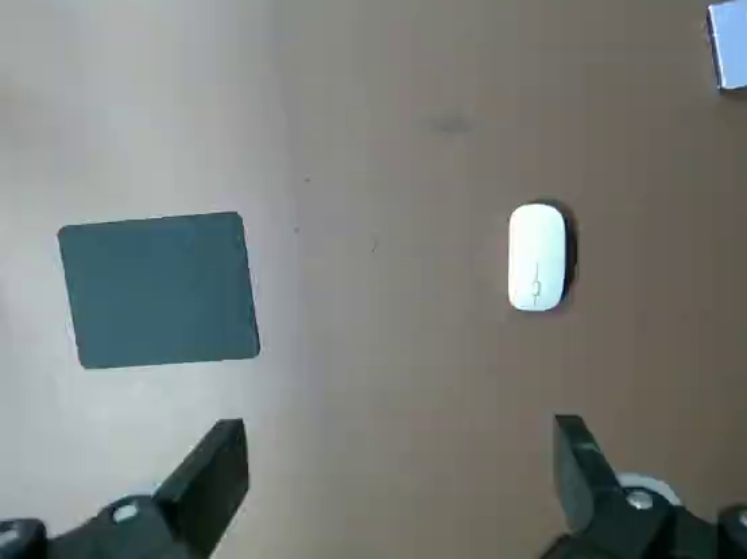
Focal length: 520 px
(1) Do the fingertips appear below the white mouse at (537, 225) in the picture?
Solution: yes
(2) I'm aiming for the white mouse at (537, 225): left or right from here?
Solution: right
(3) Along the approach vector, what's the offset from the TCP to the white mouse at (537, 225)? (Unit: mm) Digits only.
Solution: 384
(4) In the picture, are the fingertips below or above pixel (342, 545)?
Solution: above
